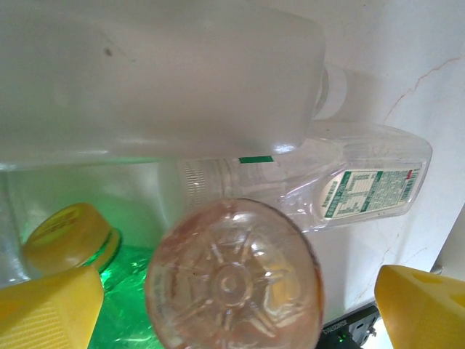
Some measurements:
Q1. tcp to the small bottle at (354, 171) along the approach axis, how far
I need it in centimeters. Tell me briefly.
A1. Something like 6.1 centimetres.

Q2. In the tool frame, what's the up-or-down component of the offset to the small bottle at (354, 171) from the tool axis in centimeters? Answer in a sentence.
A2. Go 1.1 centimetres up.

Q3. Checking alignment with the small bottle at (354, 171): does the arm go left or right? Tell me briefly.
A3. Hmm, right.

